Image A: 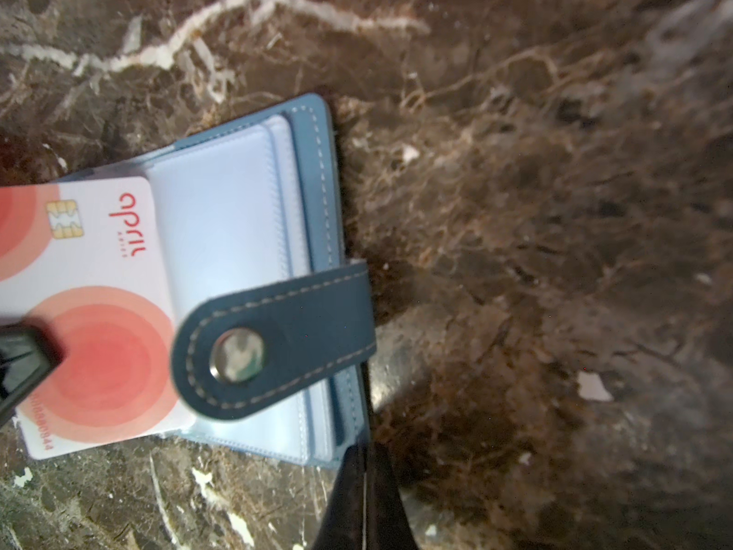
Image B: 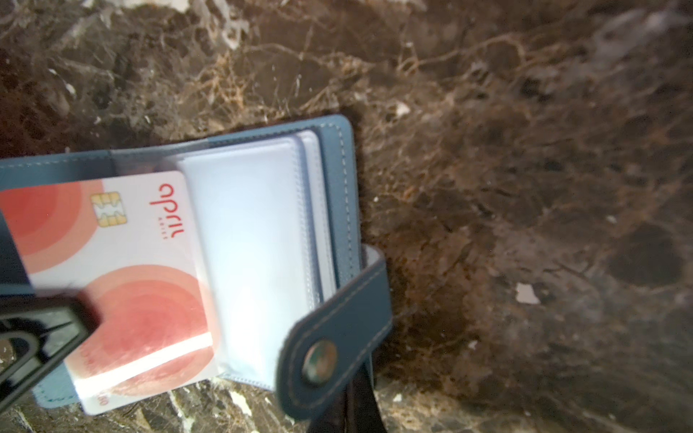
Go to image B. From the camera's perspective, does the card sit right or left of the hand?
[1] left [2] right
1
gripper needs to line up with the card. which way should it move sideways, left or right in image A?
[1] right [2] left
2
